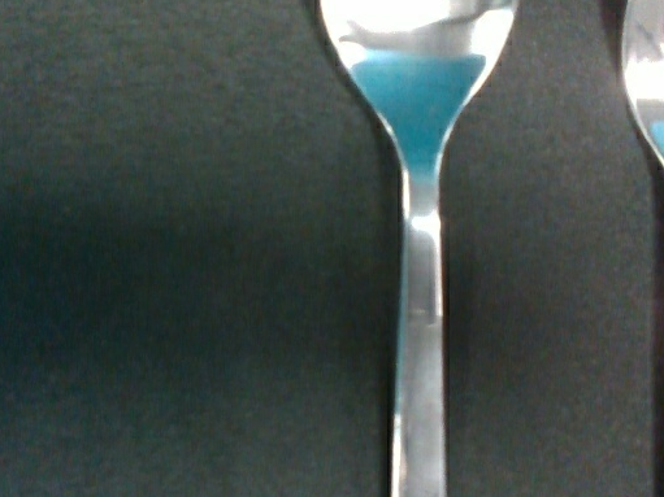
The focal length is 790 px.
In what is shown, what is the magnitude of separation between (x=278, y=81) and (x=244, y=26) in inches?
0.52

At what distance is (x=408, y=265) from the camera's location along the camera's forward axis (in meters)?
0.160

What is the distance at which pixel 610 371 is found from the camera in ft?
0.532

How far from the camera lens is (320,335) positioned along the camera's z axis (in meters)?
0.162

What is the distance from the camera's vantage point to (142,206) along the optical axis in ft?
0.534

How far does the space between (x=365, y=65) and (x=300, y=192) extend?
2.8 cm

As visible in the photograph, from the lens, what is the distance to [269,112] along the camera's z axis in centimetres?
16.3

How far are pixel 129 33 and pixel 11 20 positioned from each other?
0.080 feet

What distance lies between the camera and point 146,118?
0.163 meters

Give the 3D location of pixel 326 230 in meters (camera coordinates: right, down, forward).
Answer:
(-0.001, -0.004, 0.163)

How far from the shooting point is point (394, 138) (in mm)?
158

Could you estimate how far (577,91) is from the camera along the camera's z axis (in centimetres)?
16.3

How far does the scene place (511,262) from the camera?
163mm

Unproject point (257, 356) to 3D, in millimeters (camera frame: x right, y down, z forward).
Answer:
(-15, 22, 162)

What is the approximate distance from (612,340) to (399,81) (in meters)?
0.068

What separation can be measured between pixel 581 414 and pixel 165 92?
10.8 centimetres

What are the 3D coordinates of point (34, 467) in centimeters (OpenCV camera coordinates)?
(-6.1, 4.5, 16.1)
